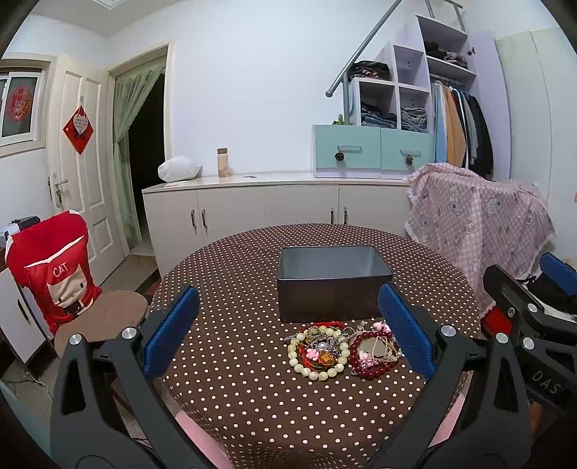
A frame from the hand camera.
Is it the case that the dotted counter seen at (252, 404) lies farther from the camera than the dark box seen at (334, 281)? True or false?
false

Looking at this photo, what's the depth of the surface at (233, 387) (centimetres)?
16.9 centimetres from the camera.

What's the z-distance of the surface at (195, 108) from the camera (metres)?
I'd say 1.408 metres.

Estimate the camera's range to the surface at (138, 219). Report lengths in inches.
Maybe 83.9 inches.

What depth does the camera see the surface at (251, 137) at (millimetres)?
Roughly 1462 millimetres from the viewpoint.

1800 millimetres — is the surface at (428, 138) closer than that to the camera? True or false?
true

